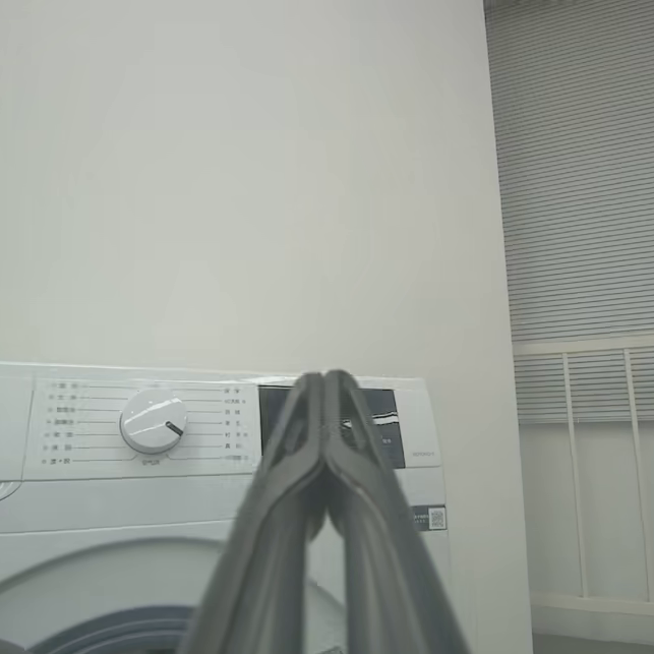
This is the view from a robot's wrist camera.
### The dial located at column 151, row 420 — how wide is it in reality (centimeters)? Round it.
Probably around 6 centimeters.

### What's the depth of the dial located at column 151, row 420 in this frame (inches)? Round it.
The dial located at column 151, row 420 sits about 17 inches away.

